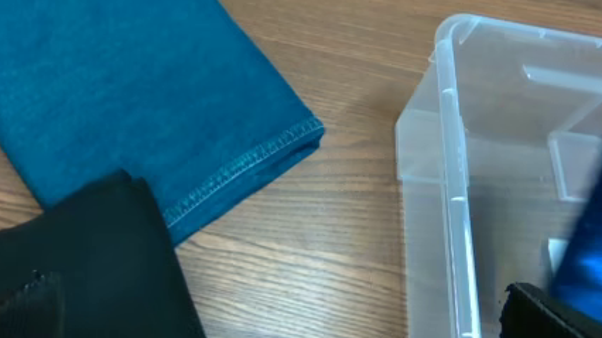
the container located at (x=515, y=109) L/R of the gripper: right
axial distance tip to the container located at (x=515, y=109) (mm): 335
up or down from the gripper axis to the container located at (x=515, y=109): down
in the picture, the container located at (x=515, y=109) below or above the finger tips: above
